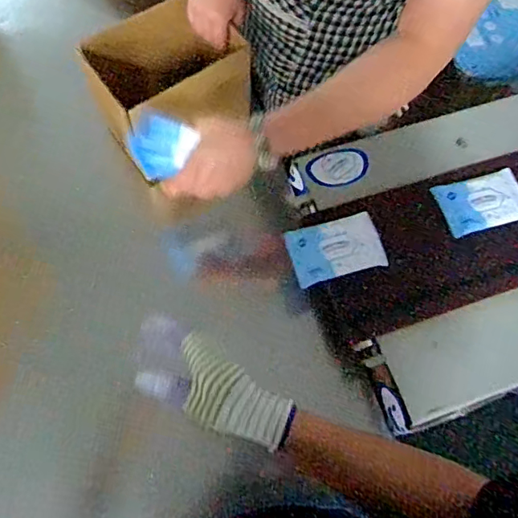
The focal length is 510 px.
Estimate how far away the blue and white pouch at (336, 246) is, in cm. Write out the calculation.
Edge pixels: (291, 264), (380, 238)
Real span ≈ 13.7 cm
Span in the image = √((380 − 291)² + (264 − 238)²) = 93 px
Depth = focal length × real span / span in the image = 510 × 13.7 / 93 = 75.1 cm
